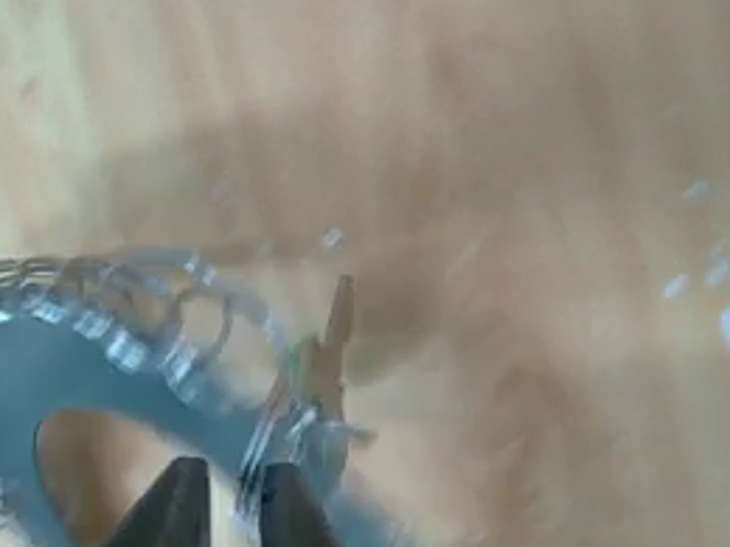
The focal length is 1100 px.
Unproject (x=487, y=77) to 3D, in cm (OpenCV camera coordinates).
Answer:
(2.2, -3.6, 20.4)

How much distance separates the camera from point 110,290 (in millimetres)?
224

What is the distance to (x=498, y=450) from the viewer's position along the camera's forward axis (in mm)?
224

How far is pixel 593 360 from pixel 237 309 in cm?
7.4

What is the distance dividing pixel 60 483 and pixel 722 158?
163 mm

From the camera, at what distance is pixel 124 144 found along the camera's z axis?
0.761ft

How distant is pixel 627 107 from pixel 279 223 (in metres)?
0.072

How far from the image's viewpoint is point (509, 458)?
8.82 inches

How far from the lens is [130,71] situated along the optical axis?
22.7cm

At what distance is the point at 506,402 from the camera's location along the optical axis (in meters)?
0.221

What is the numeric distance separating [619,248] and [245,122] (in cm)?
7.7

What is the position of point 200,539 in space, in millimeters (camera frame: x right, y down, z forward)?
(-20, 33, 132)

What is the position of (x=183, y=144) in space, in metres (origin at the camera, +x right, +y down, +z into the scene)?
(-0.038, -0.027, 0.227)

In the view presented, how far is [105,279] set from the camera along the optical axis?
0.756 ft

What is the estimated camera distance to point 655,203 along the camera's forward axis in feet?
0.660

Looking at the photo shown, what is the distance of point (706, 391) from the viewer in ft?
0.680
